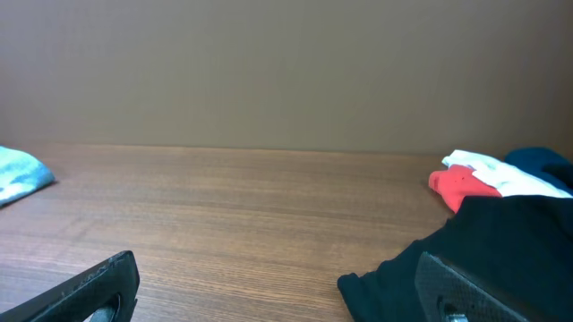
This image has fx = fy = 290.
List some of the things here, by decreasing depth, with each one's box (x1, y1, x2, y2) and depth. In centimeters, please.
light blue cloth: [0, 147, 55, 207]; 52.3 cm
dark blue cloth: [504, 148, 573, 195]; 47.7 cm
red cloth: [429, 165, 502, 213]; 43.3 cm
black cloth: [543, 165, 573, 190]; 42.7 cm
white cloth: [442, 150, 573, 198]; 39.6 cm
black cloth: [338, 196, 573, 322]; 31.6 cm

